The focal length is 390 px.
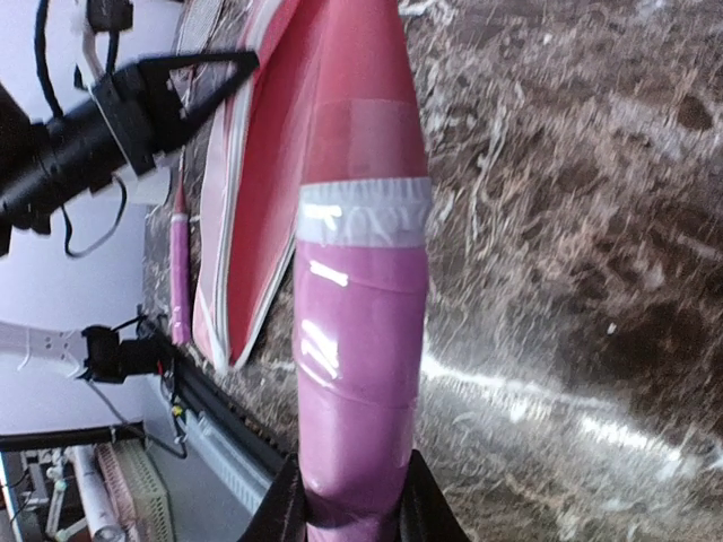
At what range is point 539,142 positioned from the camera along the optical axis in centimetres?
15.6

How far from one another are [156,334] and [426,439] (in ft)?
1.807

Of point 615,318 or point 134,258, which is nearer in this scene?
point 615,318

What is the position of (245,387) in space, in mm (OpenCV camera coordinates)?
(-104, 114, 360)

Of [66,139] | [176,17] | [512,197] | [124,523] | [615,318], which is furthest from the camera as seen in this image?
[176,17]

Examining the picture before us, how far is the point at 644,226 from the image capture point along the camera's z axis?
0.403 ft

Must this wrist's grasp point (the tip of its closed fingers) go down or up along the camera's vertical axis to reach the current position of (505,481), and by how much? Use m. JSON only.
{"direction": "down", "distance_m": 0.053}

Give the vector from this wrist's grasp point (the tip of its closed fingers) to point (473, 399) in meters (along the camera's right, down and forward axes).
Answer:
(0.061, 0.012, 0.088)

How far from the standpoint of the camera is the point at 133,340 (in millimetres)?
560

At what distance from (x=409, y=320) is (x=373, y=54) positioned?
1.64 inches

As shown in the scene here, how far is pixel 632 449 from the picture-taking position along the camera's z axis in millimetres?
120

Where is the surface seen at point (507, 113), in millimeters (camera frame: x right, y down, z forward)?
(76, -77, 168)

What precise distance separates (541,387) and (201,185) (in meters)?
0.438

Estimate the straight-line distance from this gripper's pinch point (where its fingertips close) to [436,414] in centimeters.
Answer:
11.6

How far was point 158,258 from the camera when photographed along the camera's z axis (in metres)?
0.611

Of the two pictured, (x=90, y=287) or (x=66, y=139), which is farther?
(x=90, y=287)

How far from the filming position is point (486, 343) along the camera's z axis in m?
0.177

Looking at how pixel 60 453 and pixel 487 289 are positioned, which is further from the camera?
pixel 60 453

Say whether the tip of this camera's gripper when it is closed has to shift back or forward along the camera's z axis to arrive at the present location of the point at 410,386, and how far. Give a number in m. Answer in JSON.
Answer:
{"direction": "back", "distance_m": 0.031}

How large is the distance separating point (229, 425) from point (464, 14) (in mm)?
429

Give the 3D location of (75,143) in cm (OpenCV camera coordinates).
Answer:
(-17.4, -8.0, 19.2)

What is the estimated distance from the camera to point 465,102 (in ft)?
0.607

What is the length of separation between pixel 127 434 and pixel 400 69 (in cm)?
94.1

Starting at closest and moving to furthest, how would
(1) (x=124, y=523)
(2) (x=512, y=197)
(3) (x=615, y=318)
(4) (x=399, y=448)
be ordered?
(4) (x=399, y=448), (3) (x=615, y=318), (2) (x=512, y=197), (1) (x=124, y=523)

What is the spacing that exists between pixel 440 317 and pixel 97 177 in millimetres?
233

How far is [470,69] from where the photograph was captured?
181 millimetres

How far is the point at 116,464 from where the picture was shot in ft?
2.178
